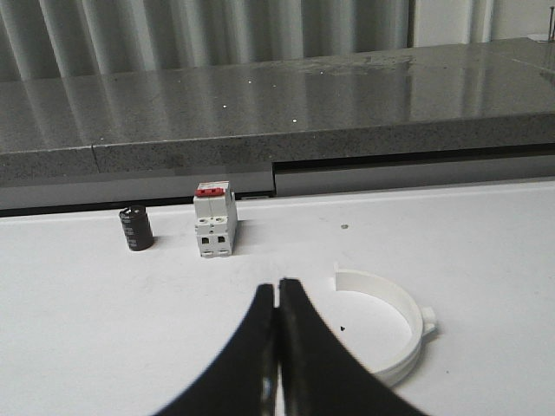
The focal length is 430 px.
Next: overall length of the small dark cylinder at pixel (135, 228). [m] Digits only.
0.053

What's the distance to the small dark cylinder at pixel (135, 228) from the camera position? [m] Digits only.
0.486

